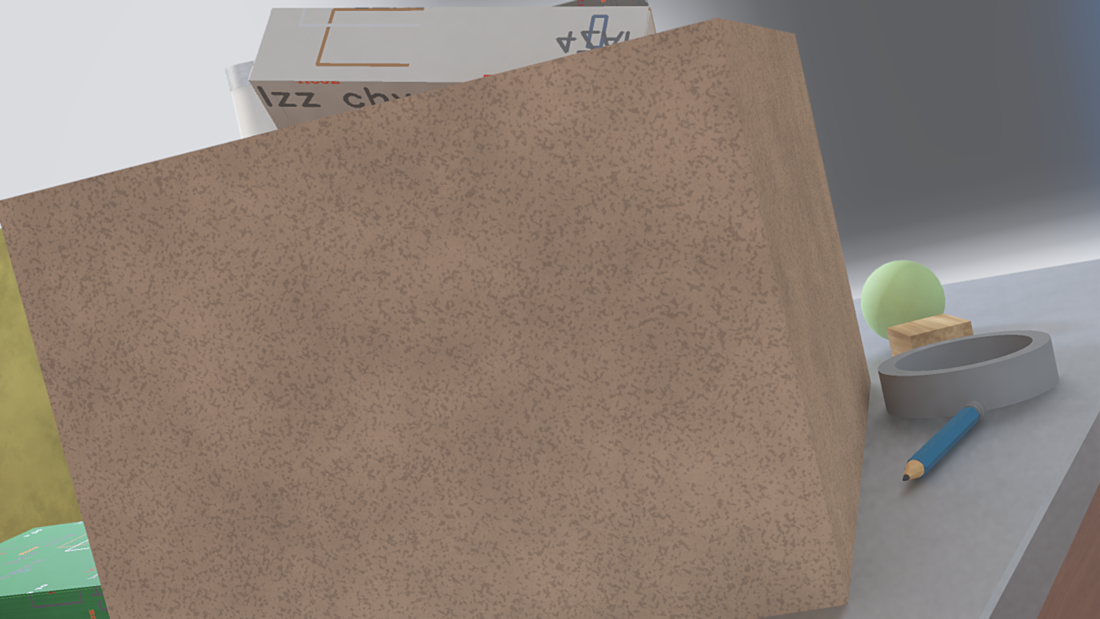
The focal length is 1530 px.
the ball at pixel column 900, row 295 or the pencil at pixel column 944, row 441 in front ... pencil
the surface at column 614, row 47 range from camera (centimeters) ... 55
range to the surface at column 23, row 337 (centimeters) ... 136
